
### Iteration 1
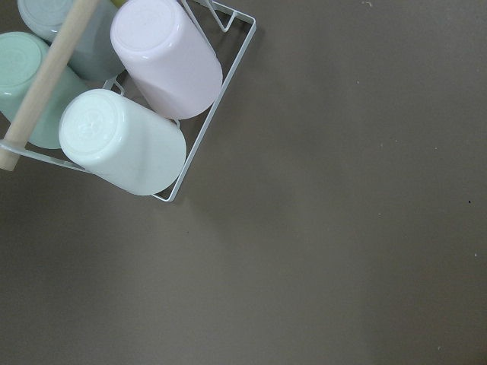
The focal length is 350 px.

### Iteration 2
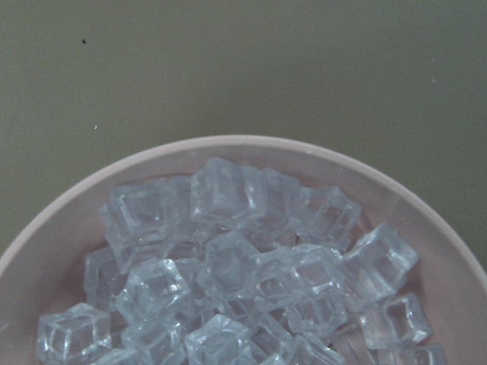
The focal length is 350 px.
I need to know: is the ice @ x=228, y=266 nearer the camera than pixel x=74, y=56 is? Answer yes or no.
Yes.

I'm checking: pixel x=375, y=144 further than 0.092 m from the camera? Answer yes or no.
Yes.

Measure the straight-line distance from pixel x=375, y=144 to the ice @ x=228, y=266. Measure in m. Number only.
0.125

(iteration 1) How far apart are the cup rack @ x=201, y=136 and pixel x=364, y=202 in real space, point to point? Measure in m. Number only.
0.192

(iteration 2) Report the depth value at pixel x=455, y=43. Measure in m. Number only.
0.221

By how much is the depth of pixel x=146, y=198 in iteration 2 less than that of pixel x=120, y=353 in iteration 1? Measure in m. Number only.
0.253

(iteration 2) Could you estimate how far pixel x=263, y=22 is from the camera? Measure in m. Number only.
0.220

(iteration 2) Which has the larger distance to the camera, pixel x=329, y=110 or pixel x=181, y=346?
pixel x=329, y=110

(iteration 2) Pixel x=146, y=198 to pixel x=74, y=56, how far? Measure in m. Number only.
0.137

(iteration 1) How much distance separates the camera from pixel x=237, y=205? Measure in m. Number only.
0.389

